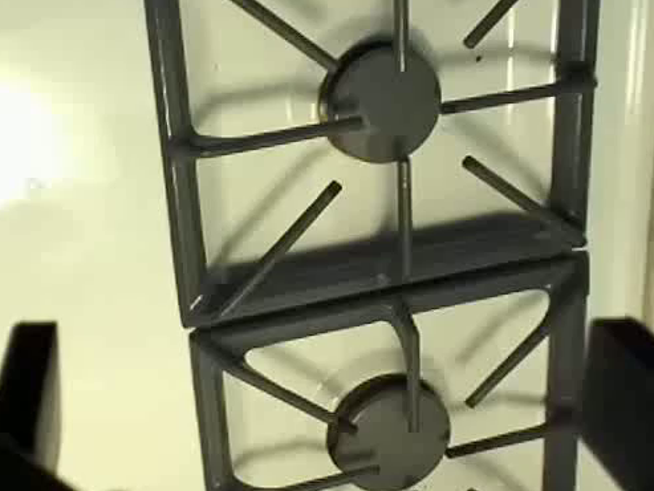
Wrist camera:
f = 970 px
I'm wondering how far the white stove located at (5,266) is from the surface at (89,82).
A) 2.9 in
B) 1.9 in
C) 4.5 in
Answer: C) 4.5 in
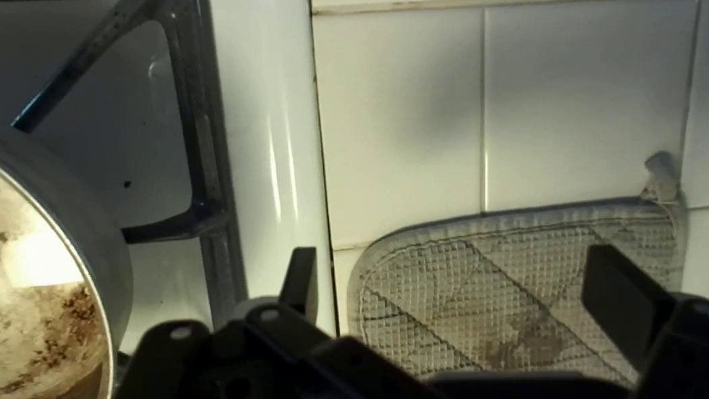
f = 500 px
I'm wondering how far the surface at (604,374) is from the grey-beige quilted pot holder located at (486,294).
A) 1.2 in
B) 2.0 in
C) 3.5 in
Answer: C) 3.5 in
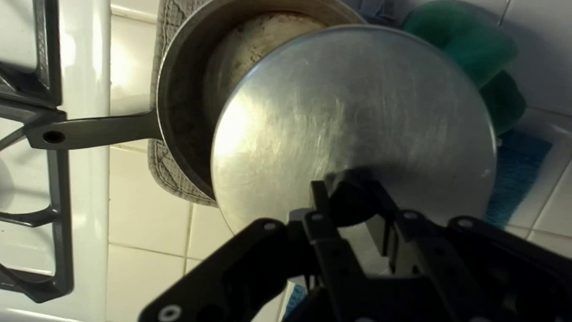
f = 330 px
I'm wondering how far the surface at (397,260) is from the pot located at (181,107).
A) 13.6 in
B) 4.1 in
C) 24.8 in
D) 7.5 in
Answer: D) 7.5 in
